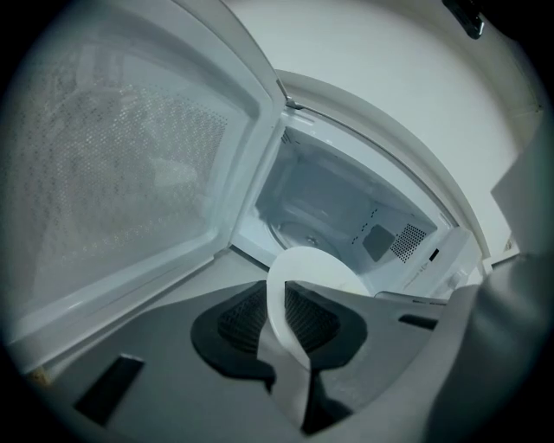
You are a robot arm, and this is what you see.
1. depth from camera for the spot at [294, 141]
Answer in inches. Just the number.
8.1
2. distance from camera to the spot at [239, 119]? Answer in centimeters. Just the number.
9.9
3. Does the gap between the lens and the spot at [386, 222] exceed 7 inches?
Yes.
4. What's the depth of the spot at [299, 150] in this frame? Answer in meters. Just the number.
0.280
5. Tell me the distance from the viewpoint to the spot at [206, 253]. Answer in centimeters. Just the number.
16.6
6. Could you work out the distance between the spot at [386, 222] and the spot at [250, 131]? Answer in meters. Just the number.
0.352
